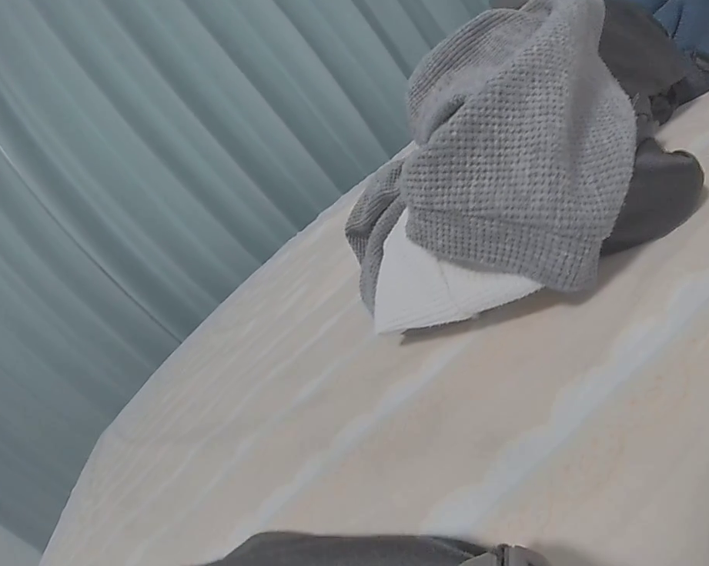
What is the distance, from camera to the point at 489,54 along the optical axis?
0.201 m

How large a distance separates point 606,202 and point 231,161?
1.366 meters

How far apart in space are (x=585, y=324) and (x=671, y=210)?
68mm

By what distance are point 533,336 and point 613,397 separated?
52 mm

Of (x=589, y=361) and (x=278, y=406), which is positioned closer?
(x=589, y=361)

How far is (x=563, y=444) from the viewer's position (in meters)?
0.102

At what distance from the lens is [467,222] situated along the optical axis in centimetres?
15.3

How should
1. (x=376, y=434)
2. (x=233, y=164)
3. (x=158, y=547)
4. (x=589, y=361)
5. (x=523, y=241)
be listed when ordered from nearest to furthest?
(x=589, y=361) < (x=523, y=241) < (x=376, y=434) < (x=158, y=547) < (x=233, y=164)

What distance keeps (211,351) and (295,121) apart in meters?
0.906

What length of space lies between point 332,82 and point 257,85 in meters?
0.240

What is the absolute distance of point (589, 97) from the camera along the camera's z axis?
14.6 cm

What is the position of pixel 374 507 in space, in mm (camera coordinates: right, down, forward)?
(4, 85, 140)

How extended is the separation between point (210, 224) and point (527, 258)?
4.529 ft

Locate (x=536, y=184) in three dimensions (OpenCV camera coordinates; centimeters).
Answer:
(6.3, -3.7, 13.4)

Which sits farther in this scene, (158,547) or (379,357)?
(158,547)

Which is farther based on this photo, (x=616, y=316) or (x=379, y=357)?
(x=379, y=357)

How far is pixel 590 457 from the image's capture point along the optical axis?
92 mm

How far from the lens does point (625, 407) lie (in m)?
0.095

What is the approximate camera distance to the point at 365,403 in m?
0.202

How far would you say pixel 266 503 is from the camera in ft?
0.650

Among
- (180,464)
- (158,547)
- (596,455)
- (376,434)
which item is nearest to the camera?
(596,455)

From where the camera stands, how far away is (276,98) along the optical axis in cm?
130.8

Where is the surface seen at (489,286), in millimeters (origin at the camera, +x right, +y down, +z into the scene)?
(55, 1, 161)
